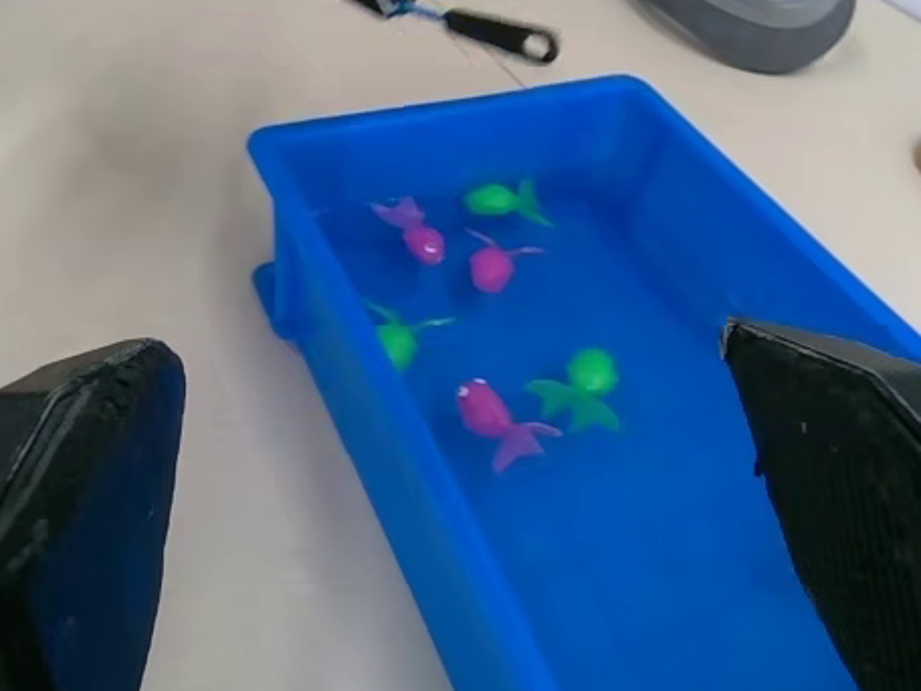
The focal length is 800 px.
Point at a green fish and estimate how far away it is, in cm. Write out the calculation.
Pixel: (594, 374)
Endpoints: (526, 388), (612, 388)
Span in the image = 612 - 526 = 86 px
True span ≈ 3.5 cm
Depth = focal length × true span / span in the image = 800 × 3.5 / 86 = 32.6 cm
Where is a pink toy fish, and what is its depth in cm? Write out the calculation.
Pixel: (481, 409)
Endpoints: (457, 404), (533, 454)
Span in the image = √((533 - 457)² + (454 - 404)²) = 91 px
True span ≈ 3.3 cm
Depth = focal length × true span / span in the image = 800 × 3.3 / 91 = 29.0 cm
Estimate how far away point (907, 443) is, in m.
0.065
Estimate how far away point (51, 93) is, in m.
0.437
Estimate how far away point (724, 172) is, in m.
0.335
